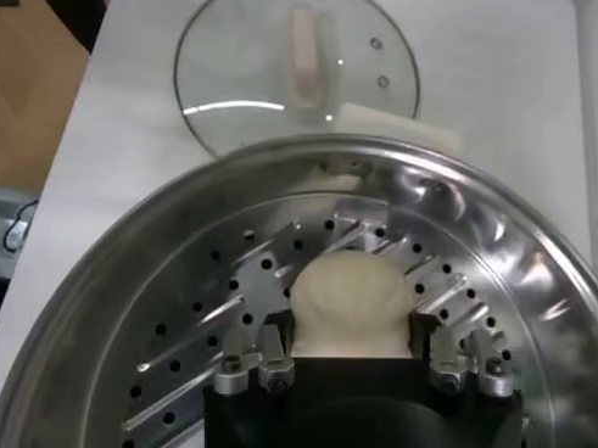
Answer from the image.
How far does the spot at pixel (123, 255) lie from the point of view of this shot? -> Roughly 19.9 centimeters from the viewpoint.
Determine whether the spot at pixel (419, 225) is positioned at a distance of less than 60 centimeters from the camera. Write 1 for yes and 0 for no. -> 1
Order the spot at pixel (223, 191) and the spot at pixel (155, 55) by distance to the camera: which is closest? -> The spot at pixel (223, 191) is nearer.
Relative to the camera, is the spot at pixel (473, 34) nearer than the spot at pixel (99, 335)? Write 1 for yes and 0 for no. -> 0
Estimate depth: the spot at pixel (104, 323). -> About 21.5 centimeters from the camera.
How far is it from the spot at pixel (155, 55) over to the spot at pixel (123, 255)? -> Around 36.0 centimeters, point to point.
